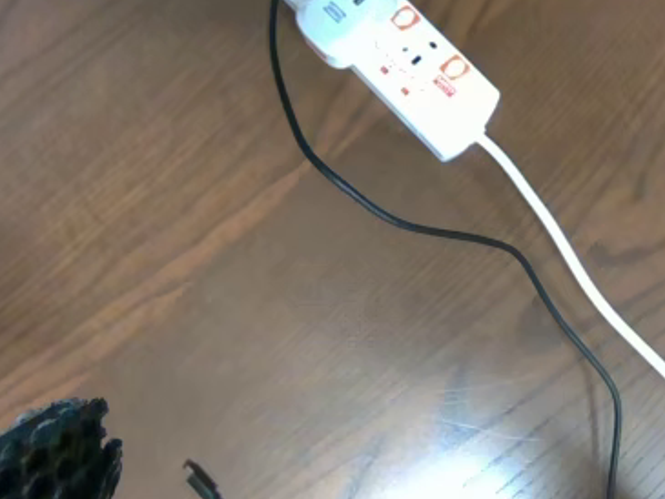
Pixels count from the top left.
The z-distance from the camera to the spot at (489, 248) is 17.3 in.
From the viewpoint of this photo, the socket near (396, 50) is 16.9 in away.
The spot at (82, 22) lies at roughly 19.5 in from the camera.
The distance separating the spot at (82, 22) and the socket near (396, 50) is roughly 10.4 in.
The range from the camera to the spot at (352, 82) is 18.2 in.
Of the spot at (423, 86) and the spot at (115, 48), the camera is closer to the spot at (423, 86).
